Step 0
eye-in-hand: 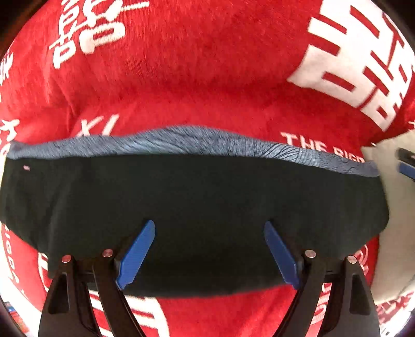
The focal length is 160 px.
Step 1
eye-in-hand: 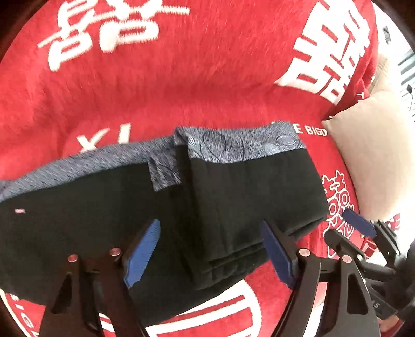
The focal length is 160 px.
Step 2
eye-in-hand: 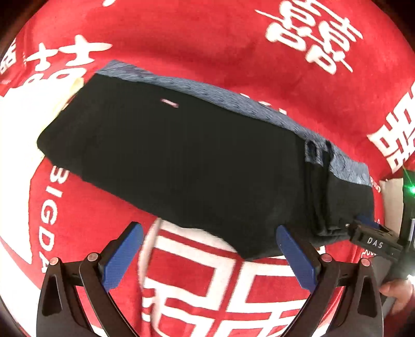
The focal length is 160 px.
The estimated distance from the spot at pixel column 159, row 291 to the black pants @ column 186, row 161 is 158 mm.
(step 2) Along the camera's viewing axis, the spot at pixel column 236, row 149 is 195 mm out.
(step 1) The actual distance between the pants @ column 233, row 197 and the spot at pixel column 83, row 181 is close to 186 mm.
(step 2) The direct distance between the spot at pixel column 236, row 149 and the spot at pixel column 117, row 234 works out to 175 mm.
